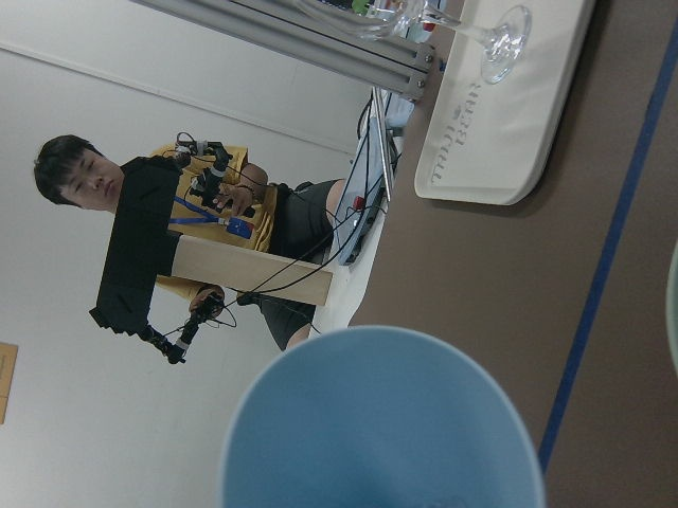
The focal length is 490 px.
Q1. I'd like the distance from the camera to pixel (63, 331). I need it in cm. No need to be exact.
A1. 232 centimeters

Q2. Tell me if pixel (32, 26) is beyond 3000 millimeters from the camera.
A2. no

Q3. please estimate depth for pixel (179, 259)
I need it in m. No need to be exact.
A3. 1.19 meters

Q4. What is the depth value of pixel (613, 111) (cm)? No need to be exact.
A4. 30 centimeters

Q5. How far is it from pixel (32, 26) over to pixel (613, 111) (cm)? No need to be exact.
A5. 253 centimeters

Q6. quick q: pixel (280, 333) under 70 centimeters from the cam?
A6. no

